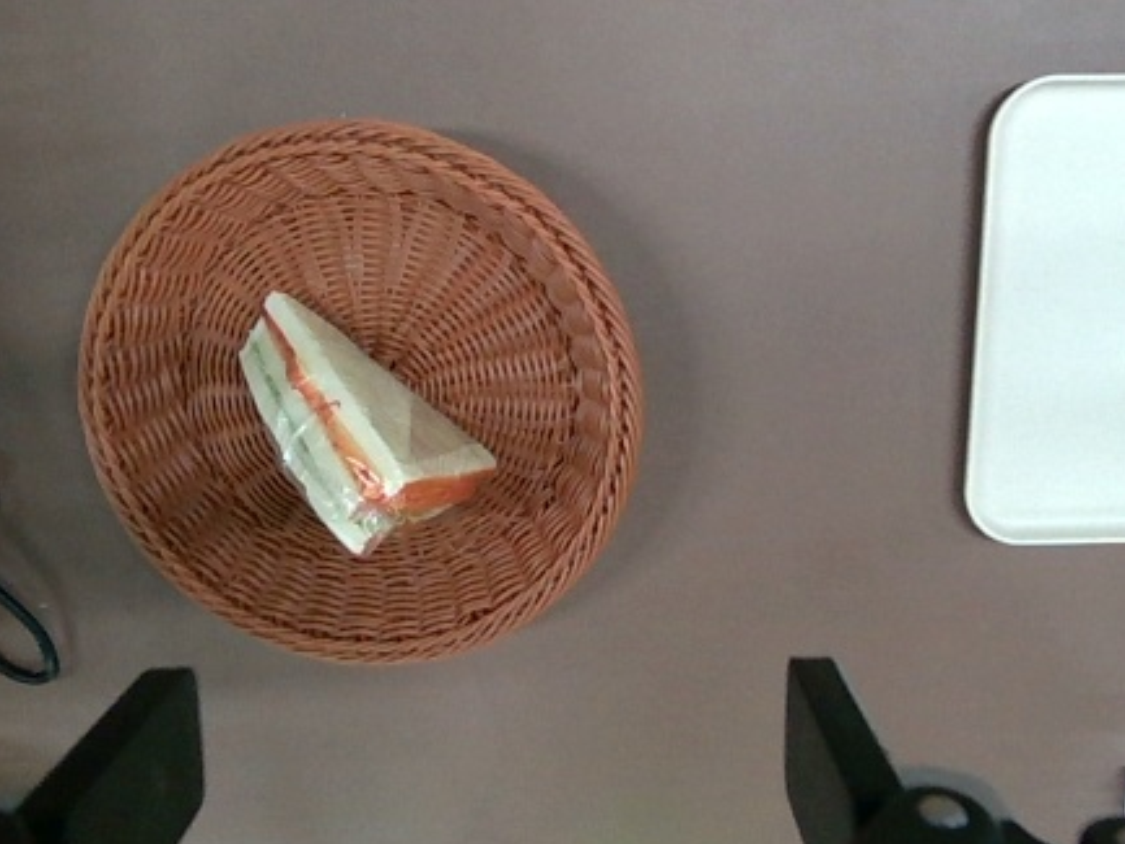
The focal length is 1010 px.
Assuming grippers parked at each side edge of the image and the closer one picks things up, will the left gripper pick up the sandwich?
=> yes
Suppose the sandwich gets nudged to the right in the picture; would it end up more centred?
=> yes
